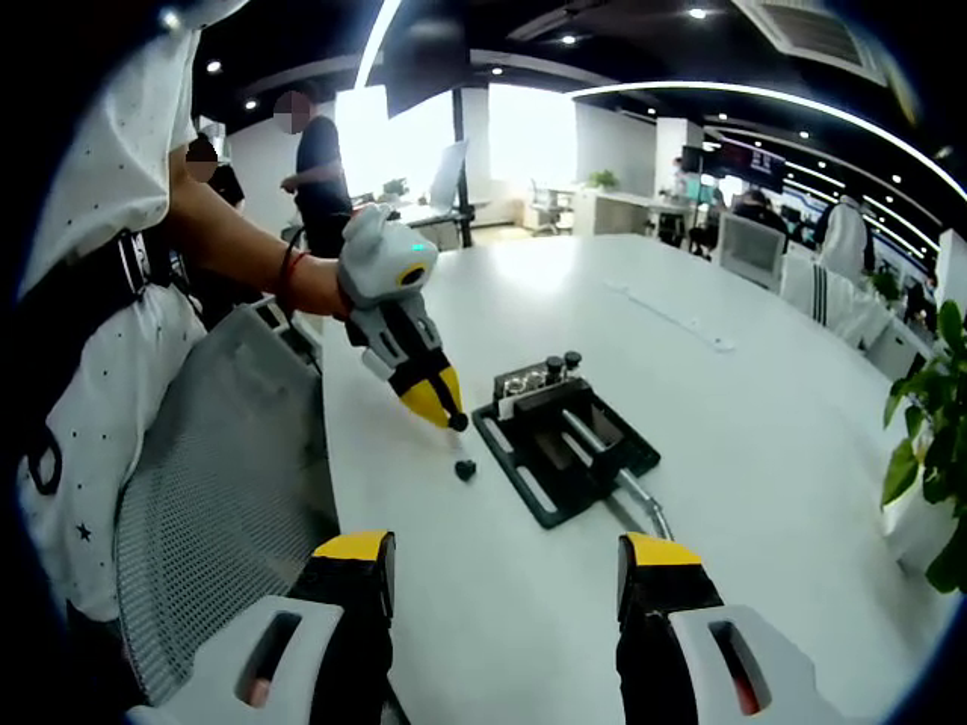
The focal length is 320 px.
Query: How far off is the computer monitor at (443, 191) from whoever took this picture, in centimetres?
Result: 95.9 cm.
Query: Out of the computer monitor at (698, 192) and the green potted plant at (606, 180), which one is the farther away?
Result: The green potted plant.
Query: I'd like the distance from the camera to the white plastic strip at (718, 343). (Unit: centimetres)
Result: 47.0 cm.
